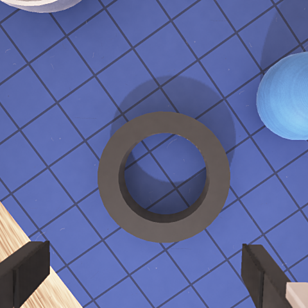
[request] left/right + up/down from the gripper axis to the ball
Report lengths in inches.
[reply] Roughly 3.8 in to the right and 3.0 in up.
[request] To get my fingers lined up with the roll of tape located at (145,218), which way and how far do I move sideways in inches?
[reply] Estimate: 0.5 in to the left.
[request] how far ahead along the gripper direction is the ball
Report lengths in inches.
[reply] Still 2.5 in.
